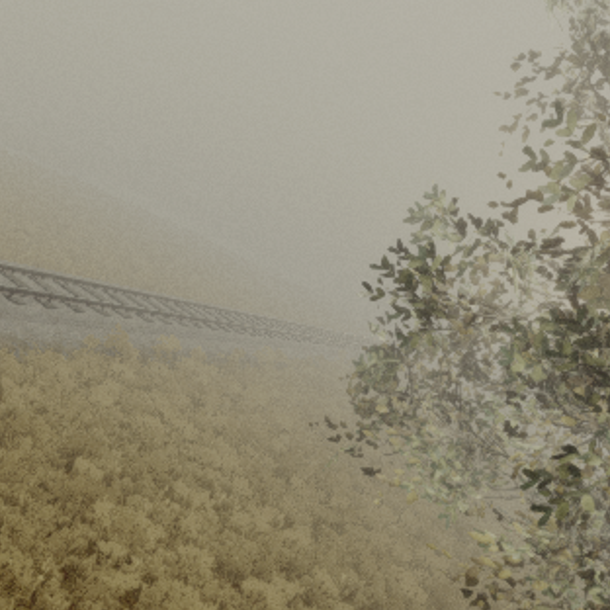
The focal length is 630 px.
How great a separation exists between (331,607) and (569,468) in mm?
5111

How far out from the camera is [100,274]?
23755 millimetres

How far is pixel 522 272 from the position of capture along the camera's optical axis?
810cm

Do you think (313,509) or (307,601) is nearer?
(307,601)

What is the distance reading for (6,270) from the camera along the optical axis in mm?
16030

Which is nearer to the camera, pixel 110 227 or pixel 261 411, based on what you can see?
pixel 261 411

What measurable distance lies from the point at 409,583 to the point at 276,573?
11.7ft

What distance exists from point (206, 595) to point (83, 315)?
32.8 ft

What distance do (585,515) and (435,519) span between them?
9.15 metres

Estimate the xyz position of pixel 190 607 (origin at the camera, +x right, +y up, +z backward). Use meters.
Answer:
(-1.45, -3.87, -7.39)

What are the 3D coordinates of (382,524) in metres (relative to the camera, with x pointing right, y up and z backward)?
(1.81, -5.28, -14.67)

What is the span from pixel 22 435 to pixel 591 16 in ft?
32.0

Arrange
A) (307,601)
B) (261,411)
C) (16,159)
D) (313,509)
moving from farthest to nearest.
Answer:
(16,159), (261,411), (313,509), (307,601)

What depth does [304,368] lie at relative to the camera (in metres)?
26.8

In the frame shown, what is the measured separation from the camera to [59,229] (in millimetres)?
26986

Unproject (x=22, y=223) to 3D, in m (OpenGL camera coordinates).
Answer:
(-11.23, 3.16, -24.26)

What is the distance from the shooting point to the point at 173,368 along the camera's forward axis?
17719mm

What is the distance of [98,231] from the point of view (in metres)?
33.3

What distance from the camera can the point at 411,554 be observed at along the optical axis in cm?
1398

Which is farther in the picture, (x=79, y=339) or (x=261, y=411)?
(x=261, y=411)

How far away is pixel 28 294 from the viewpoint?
49.3 ft

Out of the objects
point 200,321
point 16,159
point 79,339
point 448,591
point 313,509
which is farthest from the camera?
point 16,159
